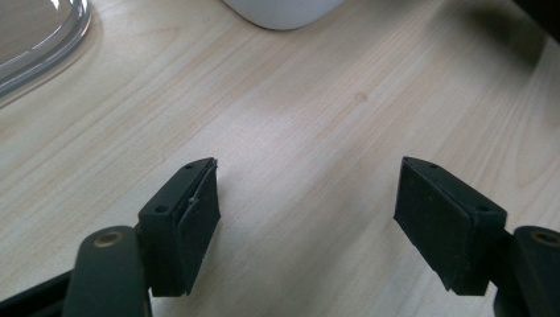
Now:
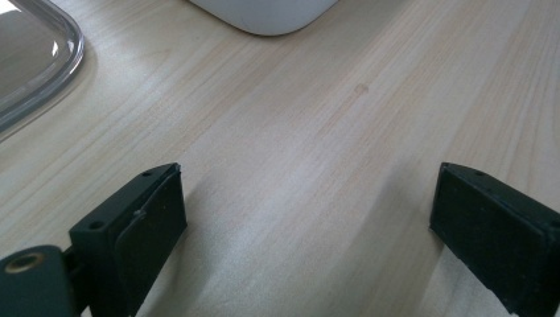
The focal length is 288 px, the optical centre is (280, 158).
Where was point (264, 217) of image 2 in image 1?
[261, 210]
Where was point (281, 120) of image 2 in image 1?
[284, 119]
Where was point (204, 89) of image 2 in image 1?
[212, 76]
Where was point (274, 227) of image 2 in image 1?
[268, 220]
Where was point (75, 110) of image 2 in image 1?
[81, 81]
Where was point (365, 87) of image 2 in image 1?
[364, 96]
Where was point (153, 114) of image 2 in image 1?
[161, 96]
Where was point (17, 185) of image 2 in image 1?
[24, 154]
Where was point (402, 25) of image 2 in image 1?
[407, 36]
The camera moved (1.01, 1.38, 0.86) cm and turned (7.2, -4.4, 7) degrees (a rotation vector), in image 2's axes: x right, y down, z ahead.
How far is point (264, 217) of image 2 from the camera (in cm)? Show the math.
Match in image 1: (261, 210)
Lens distortion: small
Corrected for the turn = (261, 210) rotated by (-7.2, 4.4, -7) degrees = (292, 249)
Shift in y = 249 - 217 = 32 px
Pixels from centre = 249 - 158 = 91 px
Depth = (focal length * move down - pixels from centre * move ahead) / shift = (288 * 1.38 - 91 * 0.86) / 32 = (397.44 - 78.26) / 32 = 319.18 / 32 = 10.0 cm
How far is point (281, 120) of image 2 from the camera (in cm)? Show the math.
Match in image 1: (284, 119)
Lens distortion: small
Corrected for the turn = (284, 119) rotated by (-7.2, 4.4, -7) degrees = (303, 154)
Shift in y = 154 - 120 = 34 px
Pixels from centre = 154 - 158 = -4 px
Depth = (focal length * move down - pixels from centre * move ahead) / shift = (288 * 1.38 - (-4) * 0.86) / 34 = (397.44 - (-3.44)) / 34 = 400.88 / 34 = 11.8 cm
